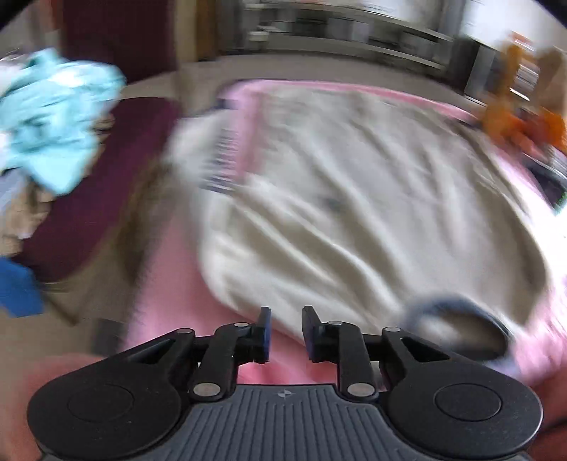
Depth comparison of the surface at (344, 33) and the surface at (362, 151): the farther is the surface at (344, 33).
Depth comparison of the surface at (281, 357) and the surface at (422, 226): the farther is the surface at (422, 226).
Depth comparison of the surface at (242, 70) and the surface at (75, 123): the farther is the surface at (242, 70).
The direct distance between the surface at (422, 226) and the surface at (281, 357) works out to 214 mm.
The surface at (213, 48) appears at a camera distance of 1622 mm.
